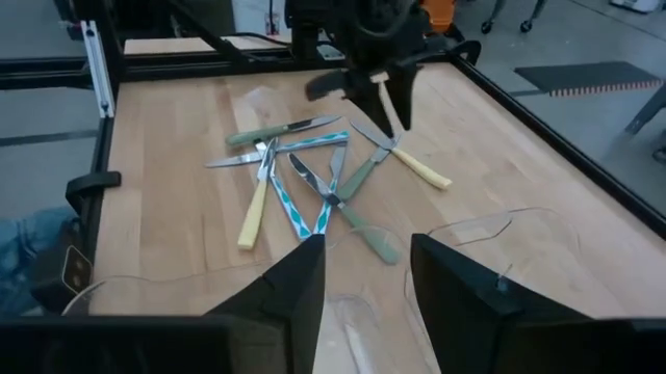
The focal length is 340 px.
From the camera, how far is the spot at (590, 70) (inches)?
approximately 119.5 inches
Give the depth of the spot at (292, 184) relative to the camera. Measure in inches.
approximately 18.7 inches
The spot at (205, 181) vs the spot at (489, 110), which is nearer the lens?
the spot at (205, 181)
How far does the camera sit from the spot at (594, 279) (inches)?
approximately 16.3 inches
